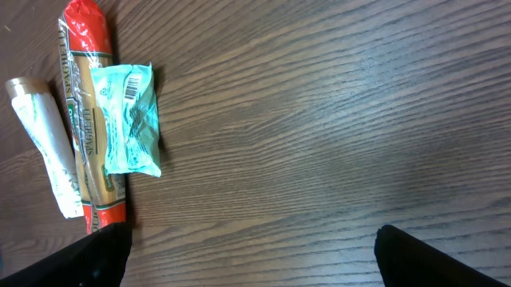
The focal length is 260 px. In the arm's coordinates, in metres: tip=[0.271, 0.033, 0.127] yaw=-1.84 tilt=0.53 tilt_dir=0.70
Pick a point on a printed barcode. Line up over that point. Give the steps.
Printed barcode: at (133, 80)
Going straight down, the gripper lands at: (325, 163)
Error right in the picture ≈ -0.200 m
Error up in the picture ≈ 0.074 m
Picture right, in the arm's axes = (cos(yaw), sin(yaw)) = (cos(-1.84), sin(-1.84)) = (-0.266, -0.964)
Picture up, in the arm's axes = (-sin(yaw), cos(yaw)) = (0.964, -0.266)
Move = error right · picture right + error up · picture up = -0.200 · (-0.266, -0.964) + 0.074 · (0.964, -0.266) = (0.125, 0.173) m
New position = tip + move = (0.271, 0.033) + (0.125, 0.173) = (0.396, 0.206) m
Distance to move = √(0.125² + 0.173²) = 0.213 m
Already lined up (within 0.02 m)? 0.213 ≥ 0.02, so no
